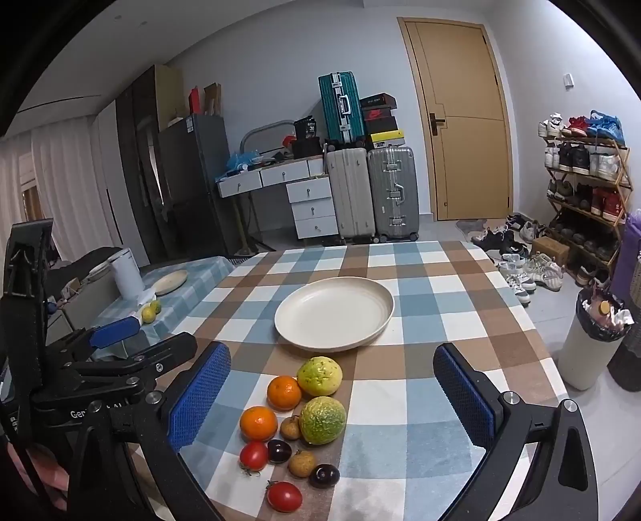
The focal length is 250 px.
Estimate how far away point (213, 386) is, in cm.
8.9
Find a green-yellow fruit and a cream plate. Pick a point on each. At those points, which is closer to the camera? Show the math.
Green-yellow fruit: pixel (319, 377), depth ≈ 25.5 cm
Cream plate: pixel (339, 314), depth ≈ 41.7 cm
Comparison: 25.5 < 41.7
Closer: green-yellow fruit
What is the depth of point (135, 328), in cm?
19.3
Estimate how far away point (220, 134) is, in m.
1.963
